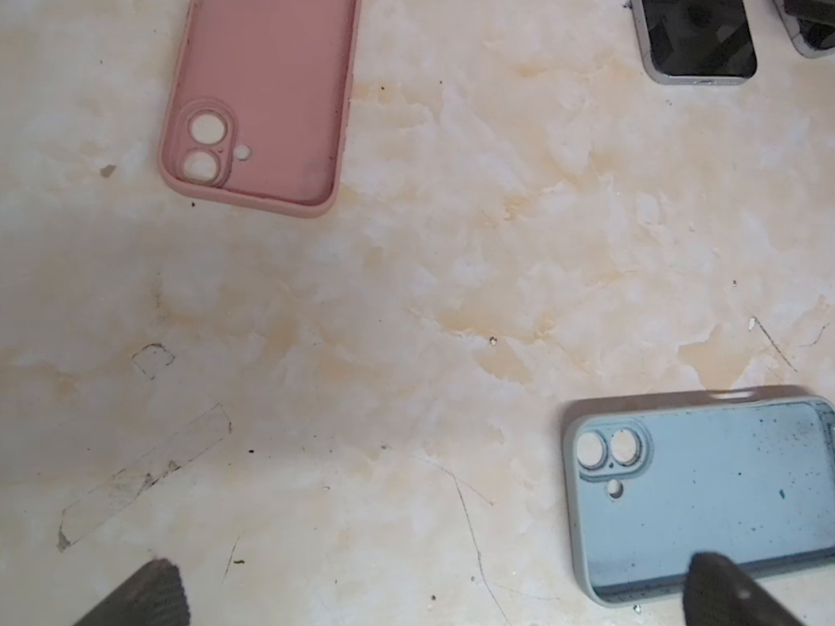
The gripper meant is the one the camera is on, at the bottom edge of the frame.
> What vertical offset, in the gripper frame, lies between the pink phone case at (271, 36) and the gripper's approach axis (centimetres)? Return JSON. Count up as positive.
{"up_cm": 7.5}
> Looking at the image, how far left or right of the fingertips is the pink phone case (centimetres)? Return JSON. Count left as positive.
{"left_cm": 7.2}
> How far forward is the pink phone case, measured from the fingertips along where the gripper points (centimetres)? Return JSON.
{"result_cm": 21.4}
